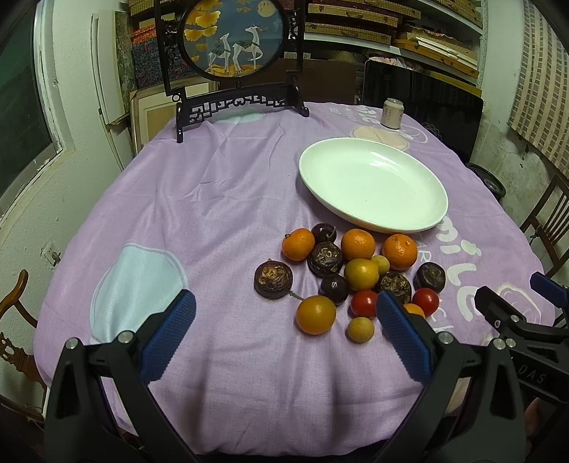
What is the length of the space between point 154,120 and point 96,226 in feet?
3.984

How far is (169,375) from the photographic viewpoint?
15.1cm

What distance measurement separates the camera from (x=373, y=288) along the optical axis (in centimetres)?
21.4

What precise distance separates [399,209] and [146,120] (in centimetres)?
150.8

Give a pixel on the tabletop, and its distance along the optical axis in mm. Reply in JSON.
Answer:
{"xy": [212, 200], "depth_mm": 317}

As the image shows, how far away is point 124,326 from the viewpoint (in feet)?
0.564

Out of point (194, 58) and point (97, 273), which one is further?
point (194, 58)

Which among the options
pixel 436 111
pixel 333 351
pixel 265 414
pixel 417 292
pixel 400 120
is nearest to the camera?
pixel 265 414

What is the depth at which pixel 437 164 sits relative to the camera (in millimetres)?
419

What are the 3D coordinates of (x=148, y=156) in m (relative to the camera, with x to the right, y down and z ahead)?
(-0.324, -0.177, 0.437)

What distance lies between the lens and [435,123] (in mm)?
1076

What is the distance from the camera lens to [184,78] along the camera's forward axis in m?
0.979

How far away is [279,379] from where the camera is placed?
15.7cm

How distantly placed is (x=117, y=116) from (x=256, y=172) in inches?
54.53

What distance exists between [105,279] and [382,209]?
0.400 metres

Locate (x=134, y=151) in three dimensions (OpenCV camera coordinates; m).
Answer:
(-1.064, -0.564, 1.239)

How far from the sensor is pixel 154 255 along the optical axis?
0.799 feet

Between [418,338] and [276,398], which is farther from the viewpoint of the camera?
[276,398]

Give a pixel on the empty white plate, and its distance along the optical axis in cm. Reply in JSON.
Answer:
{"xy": [371, 211], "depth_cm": 30.1}
